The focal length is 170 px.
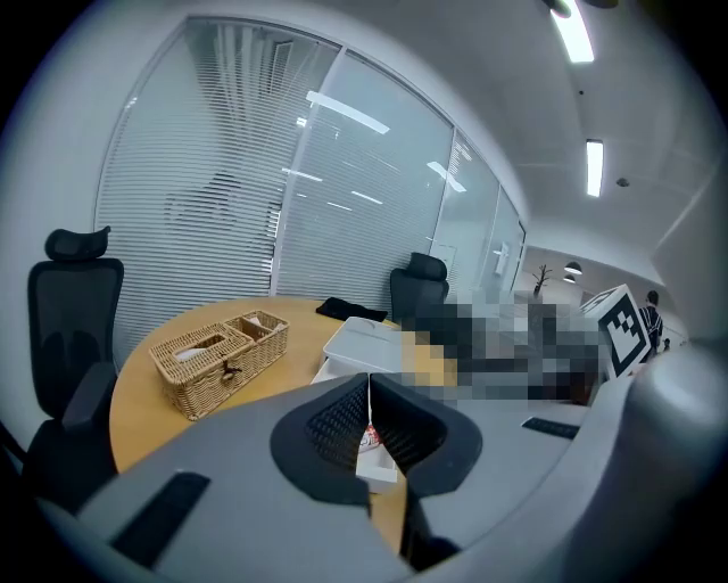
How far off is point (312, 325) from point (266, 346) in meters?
0.28

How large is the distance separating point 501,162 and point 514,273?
2.09 metres

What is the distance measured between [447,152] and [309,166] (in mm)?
1129

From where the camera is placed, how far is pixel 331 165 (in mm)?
750

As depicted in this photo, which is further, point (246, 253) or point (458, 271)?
point (458, 271)

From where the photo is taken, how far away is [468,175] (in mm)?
1277

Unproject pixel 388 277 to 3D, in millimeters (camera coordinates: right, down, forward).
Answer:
(159, -87, 1137)

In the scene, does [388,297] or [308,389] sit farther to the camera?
[388,297]

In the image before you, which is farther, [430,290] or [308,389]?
[430,290]

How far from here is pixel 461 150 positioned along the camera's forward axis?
1.16 m

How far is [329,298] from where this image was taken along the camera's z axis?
89.6 cm

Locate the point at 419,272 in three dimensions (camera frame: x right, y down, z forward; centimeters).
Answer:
(36.3, -11.7, 111.0)

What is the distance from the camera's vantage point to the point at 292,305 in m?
0.76

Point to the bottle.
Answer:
(370, 435)

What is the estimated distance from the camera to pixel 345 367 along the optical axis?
36.0cm

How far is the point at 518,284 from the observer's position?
112.37 inches

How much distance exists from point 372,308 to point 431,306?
0.43 meters

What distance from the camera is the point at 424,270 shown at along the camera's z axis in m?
1.11
